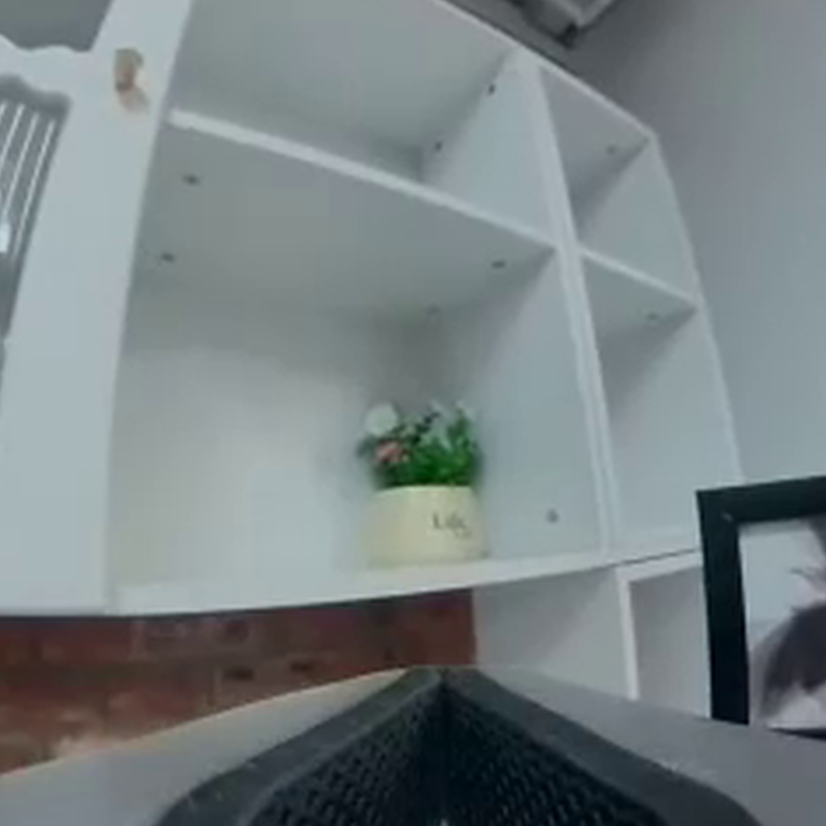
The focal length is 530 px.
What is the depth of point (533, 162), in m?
0.576
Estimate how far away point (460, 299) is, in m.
0.634
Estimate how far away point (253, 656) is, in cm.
55.1
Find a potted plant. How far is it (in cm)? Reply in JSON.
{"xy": [425, 460], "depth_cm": 54.7}
